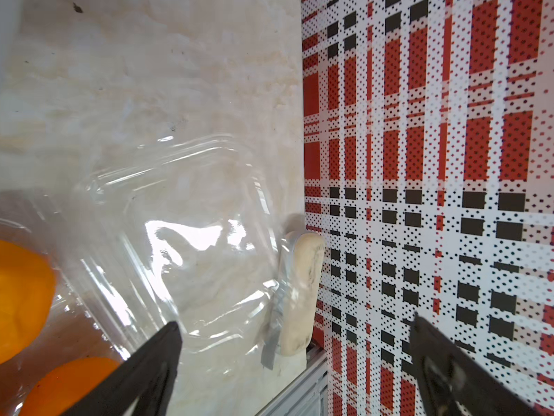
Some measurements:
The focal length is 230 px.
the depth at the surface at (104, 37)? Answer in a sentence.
I'd say 8.6 in.
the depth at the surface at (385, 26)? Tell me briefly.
12.3 in, roughly.
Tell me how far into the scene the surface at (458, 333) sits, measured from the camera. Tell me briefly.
11.4 in, roughly.
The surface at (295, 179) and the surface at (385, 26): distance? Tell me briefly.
Roughly 9.4 in.
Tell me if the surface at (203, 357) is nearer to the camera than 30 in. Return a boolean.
true
